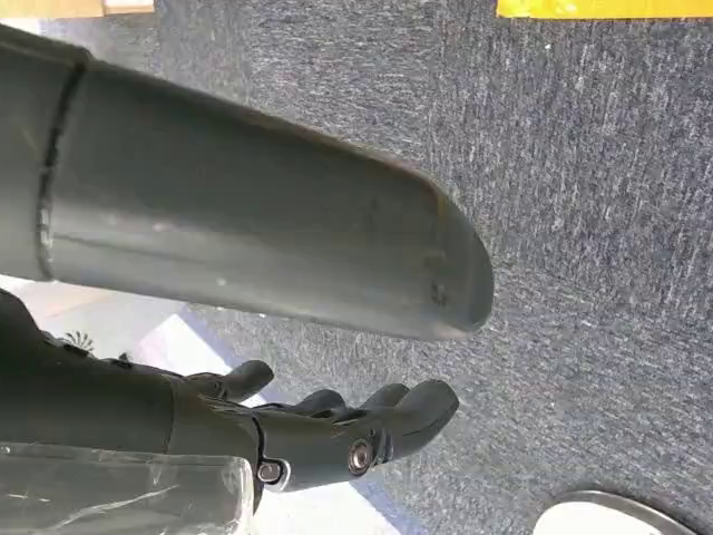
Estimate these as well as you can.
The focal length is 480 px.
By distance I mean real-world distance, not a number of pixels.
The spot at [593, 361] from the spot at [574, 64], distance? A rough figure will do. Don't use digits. three hundred sixty-three millimetres
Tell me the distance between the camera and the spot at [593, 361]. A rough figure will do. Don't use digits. six hundred forty millimetres
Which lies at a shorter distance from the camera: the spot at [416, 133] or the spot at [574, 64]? the spot at [574, 64]
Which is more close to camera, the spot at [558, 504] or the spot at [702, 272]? the spot at [702, 272]
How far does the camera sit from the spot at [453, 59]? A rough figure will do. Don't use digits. six hundred forty-four millimetres
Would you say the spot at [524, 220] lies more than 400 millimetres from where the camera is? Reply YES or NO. YES
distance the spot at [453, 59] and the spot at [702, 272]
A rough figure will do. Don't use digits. three hundred eighty-one millimetres
